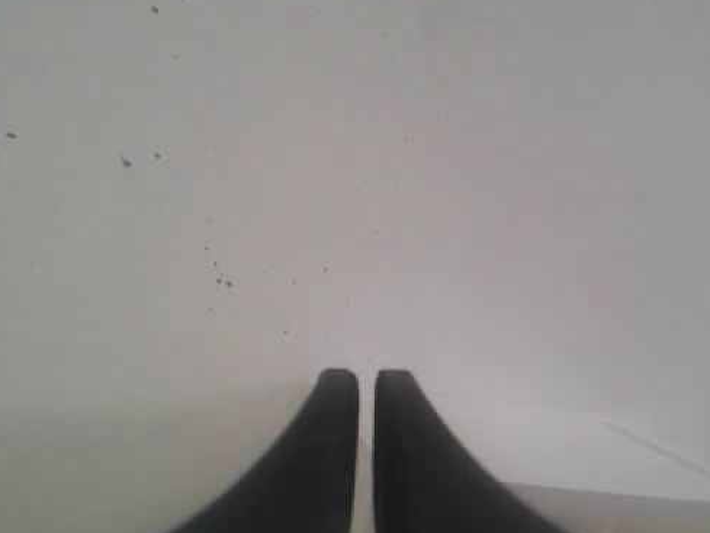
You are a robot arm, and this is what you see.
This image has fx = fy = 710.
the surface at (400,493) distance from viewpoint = 3.0 in
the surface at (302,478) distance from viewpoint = 3.1 in
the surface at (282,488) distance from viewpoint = 3.2 in
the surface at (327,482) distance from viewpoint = 3.1 in
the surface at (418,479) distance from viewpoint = 3.1 in
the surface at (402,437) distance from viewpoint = 3.5 in
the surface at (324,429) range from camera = 3.6 in
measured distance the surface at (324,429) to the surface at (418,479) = 0.7 in
